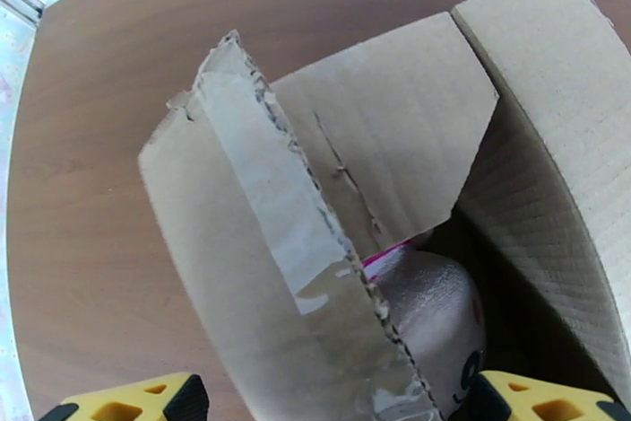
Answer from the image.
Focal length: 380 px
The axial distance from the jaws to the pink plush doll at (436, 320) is 7 centimetres.
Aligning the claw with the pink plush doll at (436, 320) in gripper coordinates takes 4 centimetres to the right and 4 centimetres down.
